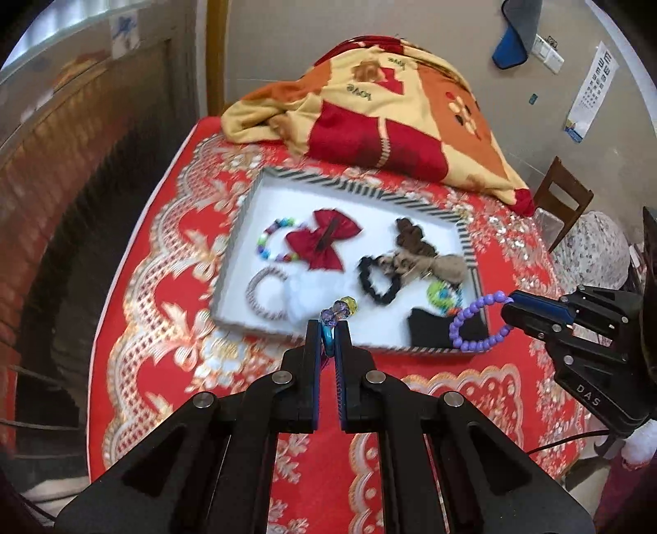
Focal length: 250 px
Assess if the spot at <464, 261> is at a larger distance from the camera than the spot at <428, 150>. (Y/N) N.
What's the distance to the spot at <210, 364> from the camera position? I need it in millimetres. 226 mm from the camera.
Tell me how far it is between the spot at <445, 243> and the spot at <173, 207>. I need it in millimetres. Estimated: 421 mm.
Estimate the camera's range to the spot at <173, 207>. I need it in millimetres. Somewhere near 310 mm.
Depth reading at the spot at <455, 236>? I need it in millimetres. Close to 380 mm.
